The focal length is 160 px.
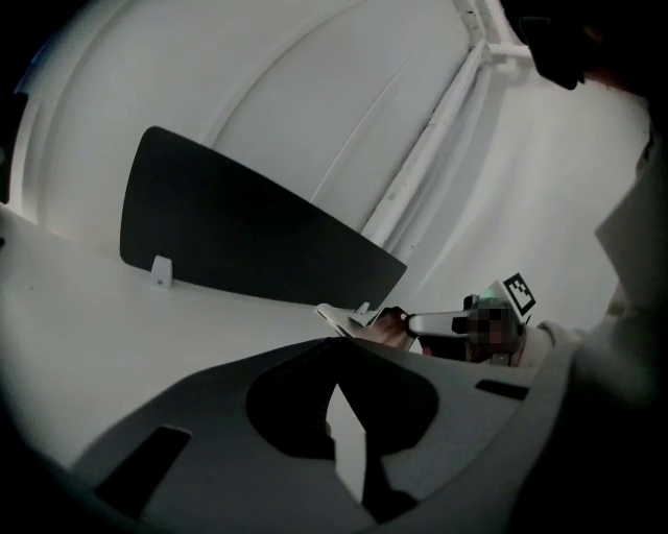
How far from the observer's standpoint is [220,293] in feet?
1.004

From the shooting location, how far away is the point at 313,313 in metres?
0.453

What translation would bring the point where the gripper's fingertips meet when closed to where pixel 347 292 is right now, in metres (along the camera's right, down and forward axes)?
(0.032, 0.035, 0.392)

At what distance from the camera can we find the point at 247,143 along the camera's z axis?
276 mm

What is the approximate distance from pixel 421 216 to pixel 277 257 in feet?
1.997

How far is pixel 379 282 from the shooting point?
56.5cm

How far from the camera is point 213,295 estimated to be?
0.290 m

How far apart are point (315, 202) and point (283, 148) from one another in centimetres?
17.1

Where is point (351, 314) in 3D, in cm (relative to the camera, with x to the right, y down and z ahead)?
(6.2, 18.4, 56.9)

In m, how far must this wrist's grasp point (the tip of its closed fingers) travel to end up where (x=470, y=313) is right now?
0.154

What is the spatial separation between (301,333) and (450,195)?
105.5 centimetres

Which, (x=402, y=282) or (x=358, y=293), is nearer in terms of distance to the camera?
(x=358, y=293)

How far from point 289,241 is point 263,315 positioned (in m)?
0.182

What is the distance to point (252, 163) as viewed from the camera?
305 mm

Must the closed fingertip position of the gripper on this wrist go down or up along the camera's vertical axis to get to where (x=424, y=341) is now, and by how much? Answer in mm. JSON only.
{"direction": "down", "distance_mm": 47}

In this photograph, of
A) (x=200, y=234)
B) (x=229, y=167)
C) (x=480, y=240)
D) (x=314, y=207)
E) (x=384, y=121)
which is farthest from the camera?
(x=480, y=240)

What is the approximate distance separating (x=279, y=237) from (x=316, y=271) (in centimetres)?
13.6

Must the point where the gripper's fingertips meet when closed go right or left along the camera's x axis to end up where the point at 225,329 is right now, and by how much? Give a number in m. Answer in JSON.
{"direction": "left", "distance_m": 0.213}

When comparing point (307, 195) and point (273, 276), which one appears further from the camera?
point (307, 195)

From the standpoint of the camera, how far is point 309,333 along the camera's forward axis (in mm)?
374

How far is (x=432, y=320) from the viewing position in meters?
0.164

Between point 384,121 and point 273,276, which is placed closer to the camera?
point 273,276

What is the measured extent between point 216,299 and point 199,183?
232 mm

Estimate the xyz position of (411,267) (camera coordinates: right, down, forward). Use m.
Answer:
(0.448, 0.013, 0.862)

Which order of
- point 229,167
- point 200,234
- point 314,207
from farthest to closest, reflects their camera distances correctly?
point 314,207, point 200,234, point 229,167

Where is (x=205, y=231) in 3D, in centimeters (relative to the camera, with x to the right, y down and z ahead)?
(-22.5, -6.0, 22.6)

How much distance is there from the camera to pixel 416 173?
458 mm
